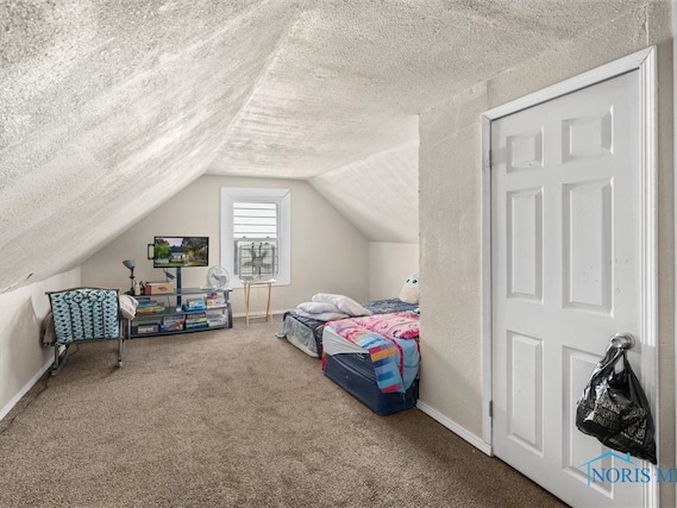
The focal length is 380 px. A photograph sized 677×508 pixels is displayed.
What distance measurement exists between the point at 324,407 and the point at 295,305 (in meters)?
3.62

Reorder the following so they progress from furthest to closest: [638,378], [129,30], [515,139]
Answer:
[515,139], [638,378], [129,30]

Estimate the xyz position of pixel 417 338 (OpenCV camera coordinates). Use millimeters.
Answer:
(604, 652, 2960)

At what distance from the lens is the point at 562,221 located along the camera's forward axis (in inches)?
71.9

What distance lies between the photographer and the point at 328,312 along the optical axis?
421 cm

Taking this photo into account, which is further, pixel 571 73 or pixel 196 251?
pixel 196 251

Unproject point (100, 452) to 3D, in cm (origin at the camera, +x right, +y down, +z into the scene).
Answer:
(-139, 116, 220)

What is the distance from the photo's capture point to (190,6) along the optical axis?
0.85m

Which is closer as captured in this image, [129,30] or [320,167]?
[129,30]

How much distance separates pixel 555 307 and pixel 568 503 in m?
0.92

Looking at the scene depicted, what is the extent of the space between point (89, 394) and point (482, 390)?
2.94 m

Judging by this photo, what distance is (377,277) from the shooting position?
6630 millimetres

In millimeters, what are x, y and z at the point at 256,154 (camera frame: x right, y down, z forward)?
(-924, -1121, 4277)

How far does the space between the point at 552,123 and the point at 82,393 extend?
3.73 m

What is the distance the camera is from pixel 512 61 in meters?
1.97

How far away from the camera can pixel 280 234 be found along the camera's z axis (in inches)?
246

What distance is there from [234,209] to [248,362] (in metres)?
2.86

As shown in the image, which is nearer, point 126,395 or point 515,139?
point 515,139

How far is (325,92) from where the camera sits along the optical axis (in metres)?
2.42

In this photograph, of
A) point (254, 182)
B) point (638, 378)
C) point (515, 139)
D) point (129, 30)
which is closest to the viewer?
point (129, 30)

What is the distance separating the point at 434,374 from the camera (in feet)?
8.60

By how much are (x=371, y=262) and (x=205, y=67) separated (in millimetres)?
5697

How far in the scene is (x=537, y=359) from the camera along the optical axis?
6.41 feet
